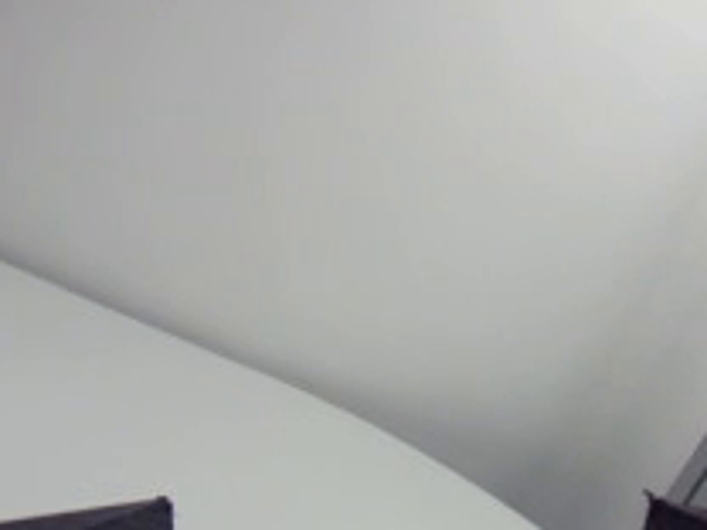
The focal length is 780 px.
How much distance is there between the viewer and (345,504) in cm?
65.3

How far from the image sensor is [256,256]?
0.84 m

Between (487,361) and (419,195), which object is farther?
(487,361)

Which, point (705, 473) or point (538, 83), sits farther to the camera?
point (538, 83)

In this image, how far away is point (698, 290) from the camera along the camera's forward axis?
895 millimetres

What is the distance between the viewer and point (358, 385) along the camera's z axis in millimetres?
890

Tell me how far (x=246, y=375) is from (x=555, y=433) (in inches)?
15.55

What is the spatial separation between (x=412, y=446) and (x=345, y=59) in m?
0.46

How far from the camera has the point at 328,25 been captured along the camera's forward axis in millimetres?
775

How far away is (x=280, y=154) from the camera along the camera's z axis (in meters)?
0.81

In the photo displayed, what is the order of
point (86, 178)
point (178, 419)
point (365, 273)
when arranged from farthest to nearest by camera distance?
1. point (365, 273)
2. point (86, 178)
3. point (178, 419)

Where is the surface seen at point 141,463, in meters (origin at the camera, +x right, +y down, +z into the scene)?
(-0.165, 0.150, 0.568)

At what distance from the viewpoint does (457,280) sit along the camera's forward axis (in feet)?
2.84

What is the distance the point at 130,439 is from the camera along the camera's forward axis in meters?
0.59

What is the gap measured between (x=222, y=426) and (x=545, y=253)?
16.28 inches

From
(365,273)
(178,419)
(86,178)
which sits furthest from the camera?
(365,273)

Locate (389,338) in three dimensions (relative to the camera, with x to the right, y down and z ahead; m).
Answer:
(0.040, 0.083, 0.877)

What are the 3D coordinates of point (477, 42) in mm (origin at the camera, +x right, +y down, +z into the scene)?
(128, -237, 792)

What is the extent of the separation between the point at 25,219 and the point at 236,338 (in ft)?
0.90

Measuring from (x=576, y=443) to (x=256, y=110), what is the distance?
1.852 ft

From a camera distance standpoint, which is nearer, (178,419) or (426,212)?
(178,419)

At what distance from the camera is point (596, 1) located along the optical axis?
788 millimetres

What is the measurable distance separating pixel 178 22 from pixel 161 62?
0.05 meters
